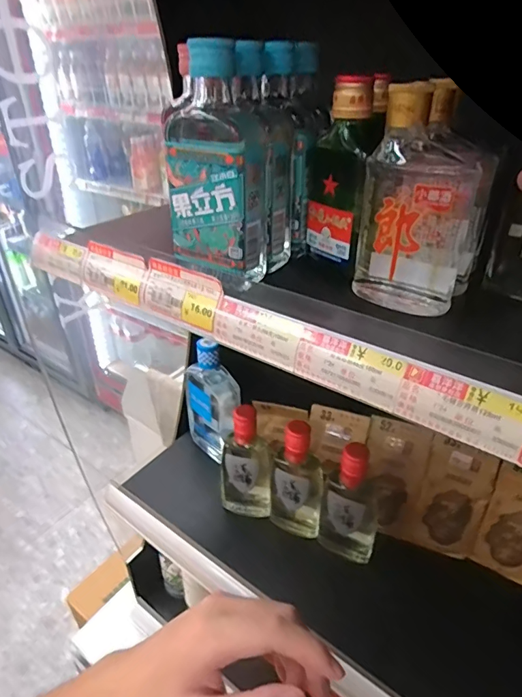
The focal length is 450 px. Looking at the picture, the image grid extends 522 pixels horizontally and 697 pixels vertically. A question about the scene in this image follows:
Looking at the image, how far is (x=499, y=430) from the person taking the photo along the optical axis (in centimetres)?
21.2

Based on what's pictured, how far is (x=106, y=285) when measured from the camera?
360mm

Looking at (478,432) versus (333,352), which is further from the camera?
(333,352)

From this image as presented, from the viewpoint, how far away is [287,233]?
35.9 centimetres

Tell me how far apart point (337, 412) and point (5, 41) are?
240.8 centimetres

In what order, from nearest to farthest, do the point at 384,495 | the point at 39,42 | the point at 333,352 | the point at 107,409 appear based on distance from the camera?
1. the point at 333,352
2. the point at 384,495
3. the point at 39,42
4. the point at 107,409

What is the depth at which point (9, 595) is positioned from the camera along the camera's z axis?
1.71 metres

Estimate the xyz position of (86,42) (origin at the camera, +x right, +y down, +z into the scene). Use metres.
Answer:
(-0.593, -1.041, 1.540)

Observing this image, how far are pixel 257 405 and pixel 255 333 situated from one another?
278mm

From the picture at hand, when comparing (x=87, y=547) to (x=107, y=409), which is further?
(x=107, y=409)

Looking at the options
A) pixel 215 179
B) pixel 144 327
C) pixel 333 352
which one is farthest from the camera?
pixel 144 327

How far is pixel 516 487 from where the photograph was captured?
1.529ft

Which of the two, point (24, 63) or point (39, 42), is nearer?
point (39, 42)

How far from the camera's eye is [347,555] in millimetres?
537

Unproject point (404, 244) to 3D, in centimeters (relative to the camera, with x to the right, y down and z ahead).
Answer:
(8.7, -6.3, 27.5)

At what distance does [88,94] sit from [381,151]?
1.83 metres

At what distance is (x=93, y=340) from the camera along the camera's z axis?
250.6cm

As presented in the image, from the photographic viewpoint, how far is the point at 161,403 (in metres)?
1.07

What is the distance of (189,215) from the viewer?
31.5cm

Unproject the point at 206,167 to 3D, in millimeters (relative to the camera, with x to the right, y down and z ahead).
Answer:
(-35, -115, 288)

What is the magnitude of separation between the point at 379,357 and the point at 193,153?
0.17 metres

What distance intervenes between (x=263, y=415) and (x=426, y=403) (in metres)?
0.34

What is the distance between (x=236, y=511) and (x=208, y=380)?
17.6cm
